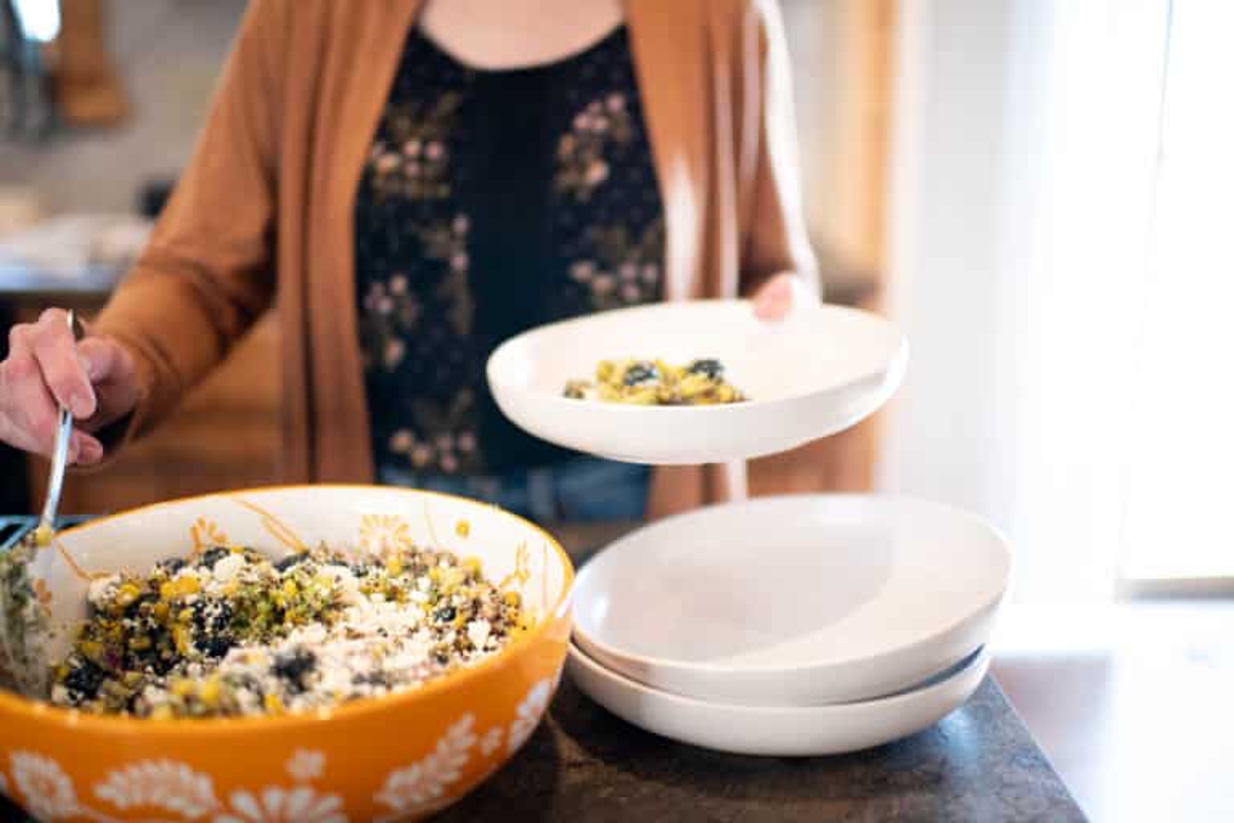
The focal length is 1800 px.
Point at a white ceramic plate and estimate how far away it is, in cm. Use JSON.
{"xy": [792, 598], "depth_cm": 100.7}
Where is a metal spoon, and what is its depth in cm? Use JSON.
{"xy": [58, 458], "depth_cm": 93.9}
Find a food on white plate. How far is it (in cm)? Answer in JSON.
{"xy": [657, 383], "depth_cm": 101.8}
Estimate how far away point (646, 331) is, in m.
1.14
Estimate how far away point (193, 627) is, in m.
0.88
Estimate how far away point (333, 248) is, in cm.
130.0
